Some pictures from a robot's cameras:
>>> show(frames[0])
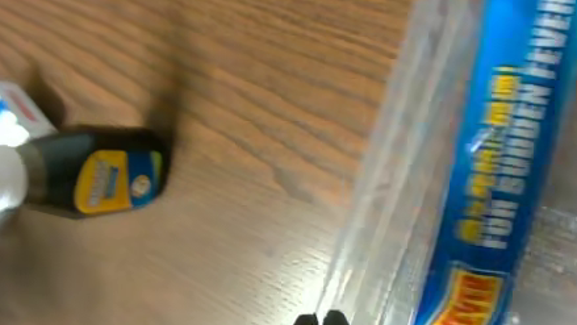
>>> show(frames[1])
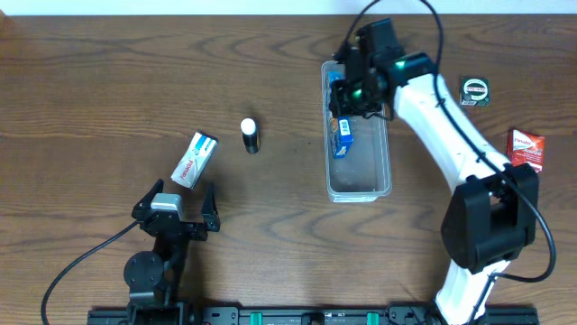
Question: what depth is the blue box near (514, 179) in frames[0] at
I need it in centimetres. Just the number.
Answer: 13.2

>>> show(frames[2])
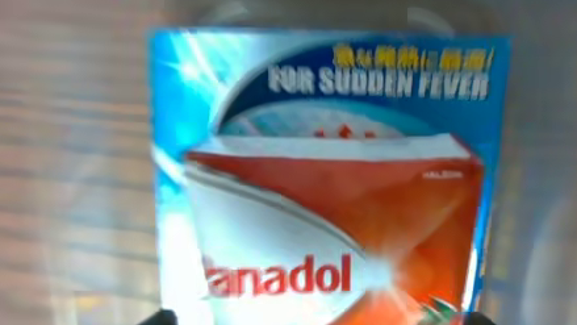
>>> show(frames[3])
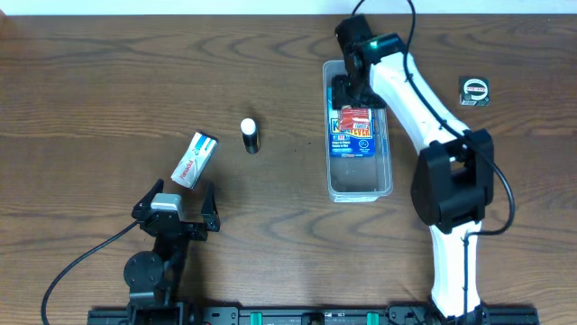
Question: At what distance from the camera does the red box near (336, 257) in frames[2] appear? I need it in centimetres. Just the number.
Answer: 10.5

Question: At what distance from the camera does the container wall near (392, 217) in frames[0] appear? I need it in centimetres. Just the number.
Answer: 21.5

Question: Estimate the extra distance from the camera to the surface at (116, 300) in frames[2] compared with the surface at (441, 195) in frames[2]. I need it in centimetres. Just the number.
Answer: 7.5

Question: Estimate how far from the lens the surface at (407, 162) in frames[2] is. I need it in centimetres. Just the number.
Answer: 10.2

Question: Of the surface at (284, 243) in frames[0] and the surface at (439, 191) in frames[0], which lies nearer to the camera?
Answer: surface at (439, 191) in frames[0]

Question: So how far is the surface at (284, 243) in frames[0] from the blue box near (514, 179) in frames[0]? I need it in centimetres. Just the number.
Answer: 14.0

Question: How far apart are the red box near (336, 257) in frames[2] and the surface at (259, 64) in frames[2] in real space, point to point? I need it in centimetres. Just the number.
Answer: 5.8

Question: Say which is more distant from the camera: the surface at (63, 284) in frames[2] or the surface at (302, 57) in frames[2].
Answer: surface at (63, 284) in frames[2]

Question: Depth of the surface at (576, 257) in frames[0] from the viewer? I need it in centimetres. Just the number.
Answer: 17.8

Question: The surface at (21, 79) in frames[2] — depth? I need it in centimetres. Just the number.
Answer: 16.3

